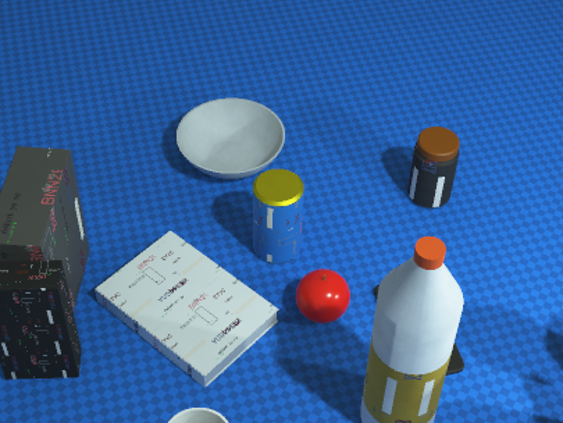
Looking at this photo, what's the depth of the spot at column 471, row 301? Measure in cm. 132.0
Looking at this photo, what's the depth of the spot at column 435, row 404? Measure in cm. 113.6
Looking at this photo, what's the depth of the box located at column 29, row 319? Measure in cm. 113.8
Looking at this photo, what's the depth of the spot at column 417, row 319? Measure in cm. 99.9
